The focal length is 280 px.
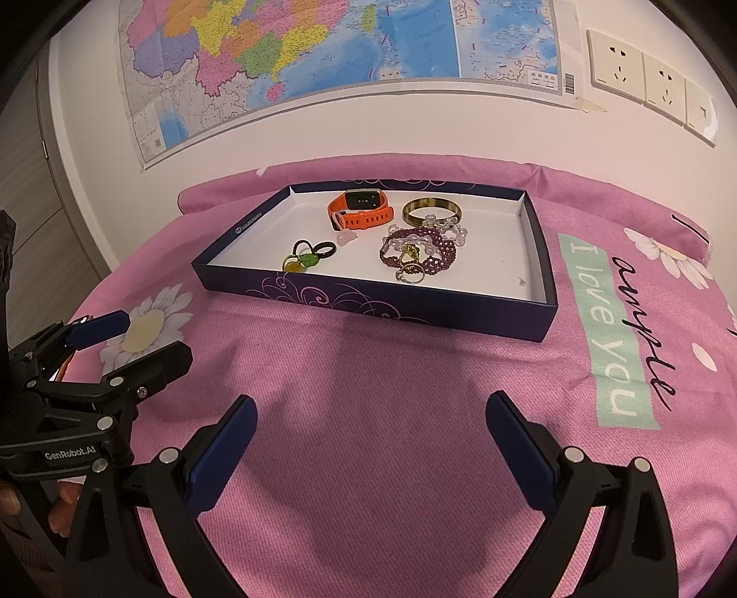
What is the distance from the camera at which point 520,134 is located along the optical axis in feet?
0.88

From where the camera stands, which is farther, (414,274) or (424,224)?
(424,224)

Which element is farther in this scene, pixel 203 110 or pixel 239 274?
pixel 203 110

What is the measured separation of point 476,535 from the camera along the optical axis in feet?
0.29

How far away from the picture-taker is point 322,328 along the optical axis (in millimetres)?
189

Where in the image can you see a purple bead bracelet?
(419, 253)

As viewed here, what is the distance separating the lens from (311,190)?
337mm

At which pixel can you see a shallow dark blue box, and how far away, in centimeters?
(369, 304), 18.2 centimeters

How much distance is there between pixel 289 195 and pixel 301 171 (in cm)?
8.5

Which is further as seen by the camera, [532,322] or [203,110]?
[203,110]

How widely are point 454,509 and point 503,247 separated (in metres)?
0.21

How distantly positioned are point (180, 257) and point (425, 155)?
1.181ft

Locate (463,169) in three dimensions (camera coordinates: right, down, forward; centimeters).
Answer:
(12.2, -19.5, 31.7)

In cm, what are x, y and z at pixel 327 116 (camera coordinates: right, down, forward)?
(-6.4, -30.0, 33.7)

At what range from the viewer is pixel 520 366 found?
0.14 metres

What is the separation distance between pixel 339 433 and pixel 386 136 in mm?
376

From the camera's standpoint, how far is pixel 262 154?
0.41 m

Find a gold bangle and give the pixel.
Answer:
(431, 209)

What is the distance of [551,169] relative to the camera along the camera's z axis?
277 millimetres

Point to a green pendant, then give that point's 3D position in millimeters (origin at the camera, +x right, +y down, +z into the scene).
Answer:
(307, 258), at (-55, -53, 238)

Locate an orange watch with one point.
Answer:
(362,209)

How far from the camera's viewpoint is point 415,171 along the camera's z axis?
341 millimetres
